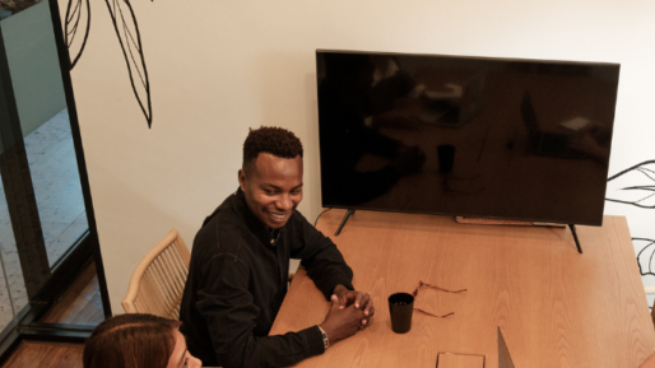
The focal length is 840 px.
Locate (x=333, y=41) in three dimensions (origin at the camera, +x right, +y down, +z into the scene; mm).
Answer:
(27, -517, 3135)

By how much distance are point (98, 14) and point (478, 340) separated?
1906mm

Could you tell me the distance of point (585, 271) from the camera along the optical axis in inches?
104

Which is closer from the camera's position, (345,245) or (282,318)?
(282,318)

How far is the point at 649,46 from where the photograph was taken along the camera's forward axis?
291cm

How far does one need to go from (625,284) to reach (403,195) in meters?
0.85

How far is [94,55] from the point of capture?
10.9 ft

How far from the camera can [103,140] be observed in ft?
11.4

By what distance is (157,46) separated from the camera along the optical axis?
327 centimetres

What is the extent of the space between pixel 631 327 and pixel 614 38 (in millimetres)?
1113

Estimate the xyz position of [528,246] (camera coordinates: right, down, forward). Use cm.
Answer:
(69, 21, 284)

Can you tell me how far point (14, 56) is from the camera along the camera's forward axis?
3750mm

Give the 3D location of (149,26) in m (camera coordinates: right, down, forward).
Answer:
(-0.64, -0.58, 3.25)

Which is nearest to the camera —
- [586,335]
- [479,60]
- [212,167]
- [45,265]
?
[586,335]

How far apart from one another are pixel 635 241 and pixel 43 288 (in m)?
2.69

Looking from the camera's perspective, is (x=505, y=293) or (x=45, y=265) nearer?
(x=505, y=293)

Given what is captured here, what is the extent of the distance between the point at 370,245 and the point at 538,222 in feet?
1.97

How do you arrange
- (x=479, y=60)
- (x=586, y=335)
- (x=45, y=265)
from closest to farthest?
(x=586, y=335) < (x=479, y=60) < (x=45, y=265)

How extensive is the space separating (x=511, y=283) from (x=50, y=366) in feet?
7.15

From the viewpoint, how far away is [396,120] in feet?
9.63

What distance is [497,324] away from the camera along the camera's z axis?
93.6 inches

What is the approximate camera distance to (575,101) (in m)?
2.77

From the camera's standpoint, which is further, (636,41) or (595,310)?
(636,41)
